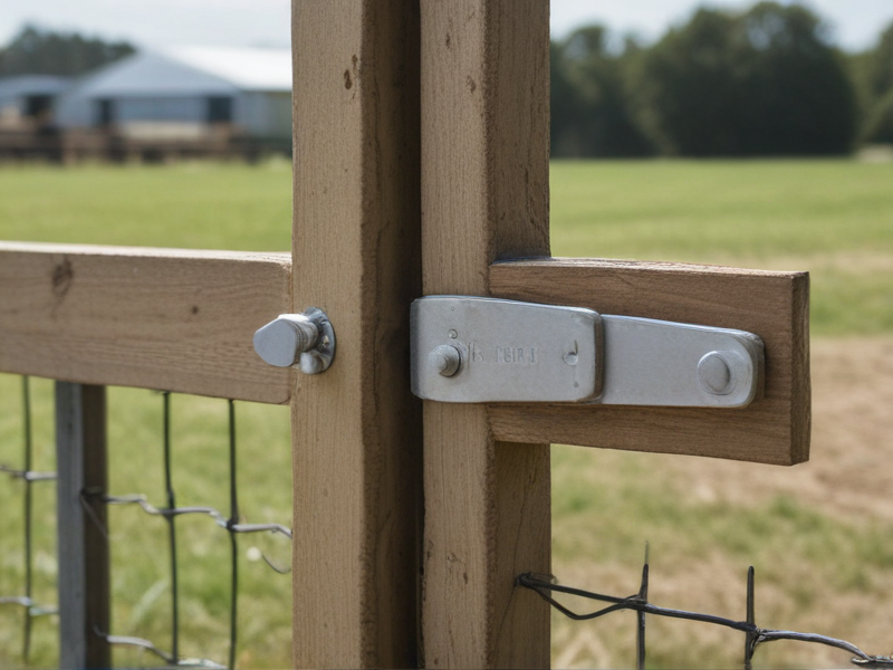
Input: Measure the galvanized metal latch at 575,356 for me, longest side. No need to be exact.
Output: 17 centimeters.
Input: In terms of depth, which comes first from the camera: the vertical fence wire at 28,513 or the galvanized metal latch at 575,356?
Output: The galvanized metal latch.
